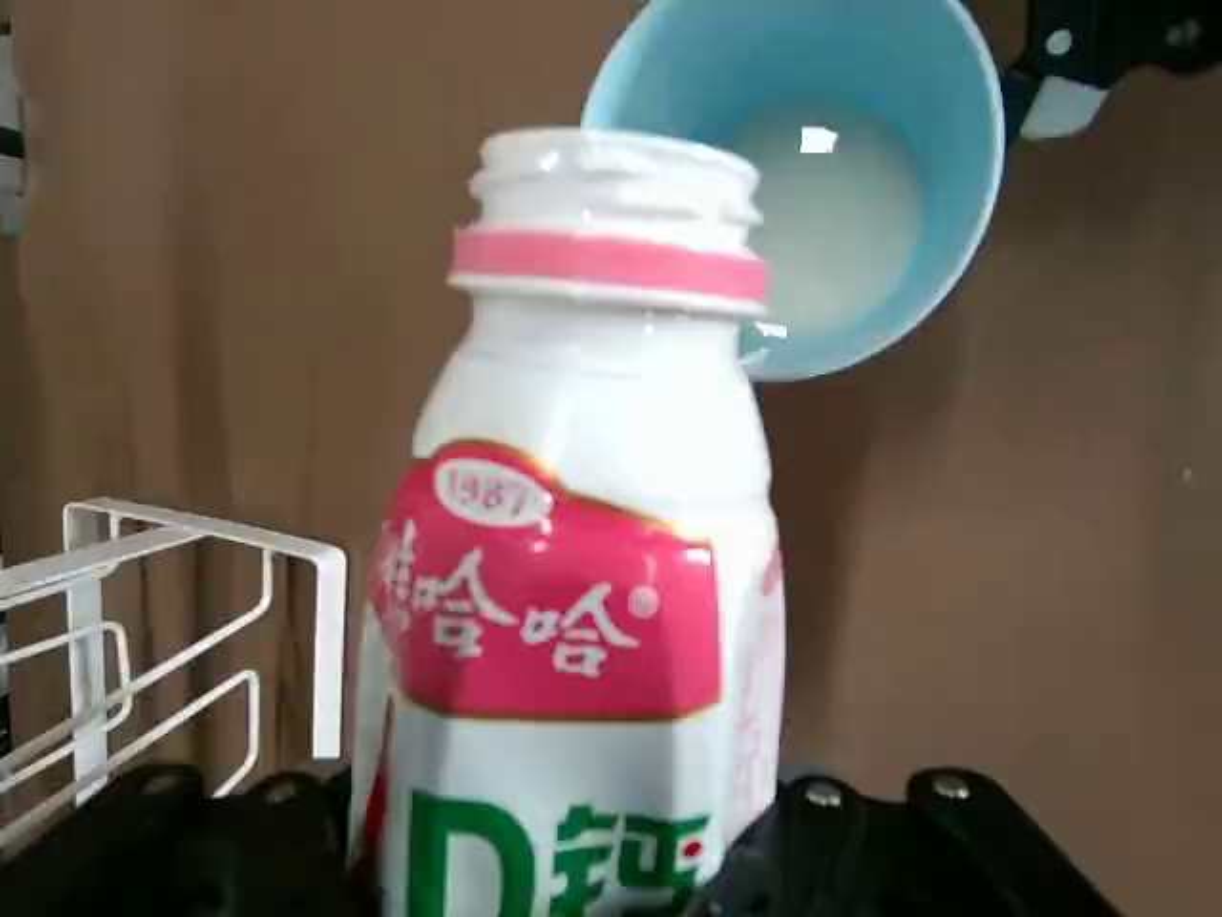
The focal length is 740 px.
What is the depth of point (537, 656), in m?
0.076
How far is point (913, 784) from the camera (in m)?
0.105
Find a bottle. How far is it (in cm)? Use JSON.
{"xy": [569, 677], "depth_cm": 7.6}
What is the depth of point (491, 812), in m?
0.078
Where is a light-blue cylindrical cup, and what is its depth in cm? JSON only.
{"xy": [701, 71], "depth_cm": 16.2}
